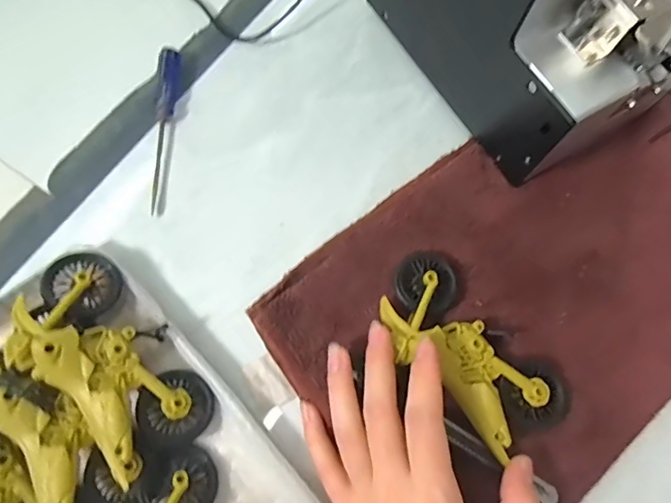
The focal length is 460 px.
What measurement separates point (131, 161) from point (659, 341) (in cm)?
35.1

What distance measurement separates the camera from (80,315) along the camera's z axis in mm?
240

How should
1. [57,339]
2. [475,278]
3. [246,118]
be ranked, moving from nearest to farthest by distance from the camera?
[57,339]
[475,278]
[246,118]

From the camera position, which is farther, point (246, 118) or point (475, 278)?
point (246, 118)

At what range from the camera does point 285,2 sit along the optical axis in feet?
1.154

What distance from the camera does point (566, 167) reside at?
307 mm

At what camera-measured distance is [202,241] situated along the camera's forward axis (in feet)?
0.954

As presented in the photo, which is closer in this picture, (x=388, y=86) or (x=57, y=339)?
(x=57, y=339)

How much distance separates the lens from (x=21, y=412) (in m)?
0.224

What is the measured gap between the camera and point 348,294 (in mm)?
271

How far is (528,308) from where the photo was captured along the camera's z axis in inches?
11.13

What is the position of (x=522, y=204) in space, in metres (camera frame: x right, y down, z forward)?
(0.120, -0.030, 0.297)

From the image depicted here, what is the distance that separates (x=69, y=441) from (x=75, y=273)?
0.088 m

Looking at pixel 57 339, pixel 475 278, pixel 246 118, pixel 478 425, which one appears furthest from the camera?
pixel 246 118

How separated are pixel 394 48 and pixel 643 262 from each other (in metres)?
0.222

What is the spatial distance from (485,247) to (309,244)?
111mm

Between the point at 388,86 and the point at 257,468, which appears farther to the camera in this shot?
the point at 388,86

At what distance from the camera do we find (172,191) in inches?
11.86

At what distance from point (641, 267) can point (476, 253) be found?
0.105 m

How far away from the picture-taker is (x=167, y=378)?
247mm

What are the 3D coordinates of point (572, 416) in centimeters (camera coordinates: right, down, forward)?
(13.5, 9.4, 26.2)

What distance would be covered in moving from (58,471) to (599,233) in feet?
1.093

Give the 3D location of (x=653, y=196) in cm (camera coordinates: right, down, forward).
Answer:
(21.1, -3.6, 30.6)
